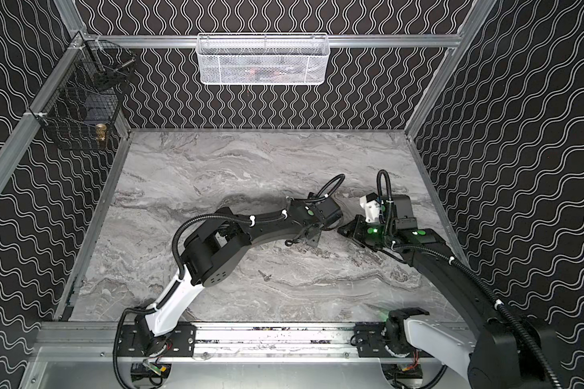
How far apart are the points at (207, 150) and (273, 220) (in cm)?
61.2
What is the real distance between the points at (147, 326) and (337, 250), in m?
0.56
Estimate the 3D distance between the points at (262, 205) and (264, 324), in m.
0.35
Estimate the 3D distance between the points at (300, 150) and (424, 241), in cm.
62.3
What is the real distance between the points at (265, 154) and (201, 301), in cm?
56.2
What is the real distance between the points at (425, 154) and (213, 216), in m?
0.98
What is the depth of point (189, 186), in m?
1.06
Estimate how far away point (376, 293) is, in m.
0.83
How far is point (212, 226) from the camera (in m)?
0.56
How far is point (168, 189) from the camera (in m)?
1.05
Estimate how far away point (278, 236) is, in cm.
61.6
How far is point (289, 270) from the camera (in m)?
0.87
